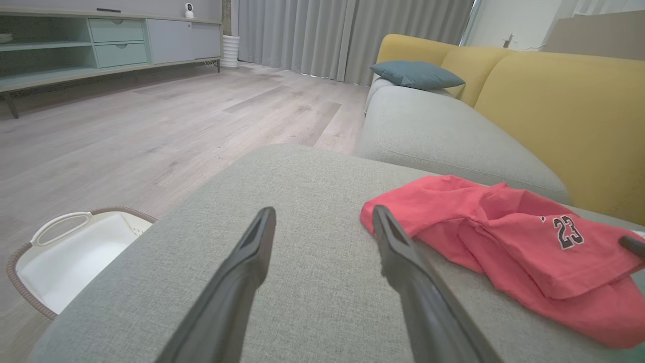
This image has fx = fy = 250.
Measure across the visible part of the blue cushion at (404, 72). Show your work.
Actual size ≈ 65.0 cm
Opposite edges: (371, 66), (463, 83)
Size in the image = √((463 − 371)² + (83 − 66)²) = 94 px
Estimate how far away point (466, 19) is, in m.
2.947
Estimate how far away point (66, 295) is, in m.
0.459
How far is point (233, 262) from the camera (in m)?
0.076
